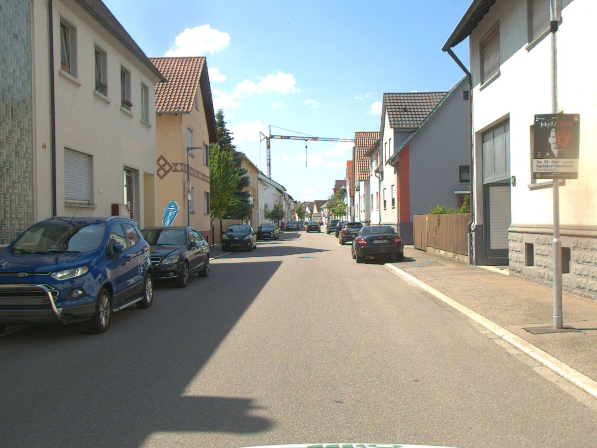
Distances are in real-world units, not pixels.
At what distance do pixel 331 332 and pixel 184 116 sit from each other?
22.7 meters

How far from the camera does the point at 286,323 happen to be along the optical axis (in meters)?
9.26

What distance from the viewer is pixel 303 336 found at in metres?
8.24

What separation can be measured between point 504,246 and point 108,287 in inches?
524

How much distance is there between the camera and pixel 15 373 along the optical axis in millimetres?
6756

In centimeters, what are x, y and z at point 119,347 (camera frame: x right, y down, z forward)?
(-231, 152, 787)

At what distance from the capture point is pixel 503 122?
1664cm

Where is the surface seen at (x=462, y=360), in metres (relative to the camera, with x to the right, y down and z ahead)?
(1.83, 1.46, 6.70)

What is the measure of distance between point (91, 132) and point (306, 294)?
27.1 ft

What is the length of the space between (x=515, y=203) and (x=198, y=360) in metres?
10.7

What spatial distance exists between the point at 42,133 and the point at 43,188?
3.92ft

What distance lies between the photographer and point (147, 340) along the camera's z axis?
836 centimetres

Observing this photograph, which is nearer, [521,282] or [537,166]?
[537,166]

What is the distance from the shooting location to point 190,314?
1048 cm

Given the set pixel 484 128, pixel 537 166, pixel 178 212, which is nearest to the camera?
pixel 537 166

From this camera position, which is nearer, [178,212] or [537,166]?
[537,166]

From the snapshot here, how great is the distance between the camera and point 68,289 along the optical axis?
8258mm

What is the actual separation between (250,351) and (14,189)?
802cm

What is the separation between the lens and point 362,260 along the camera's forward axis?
22.4 m

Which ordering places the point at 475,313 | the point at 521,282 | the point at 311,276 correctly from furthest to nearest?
1. the point at 311,276
2. the point at 521,282
3. the point at 475,313

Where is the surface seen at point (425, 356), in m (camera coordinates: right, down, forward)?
(1.47, 1.46, 6.94)

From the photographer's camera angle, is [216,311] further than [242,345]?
Yes

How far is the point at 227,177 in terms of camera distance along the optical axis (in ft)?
144
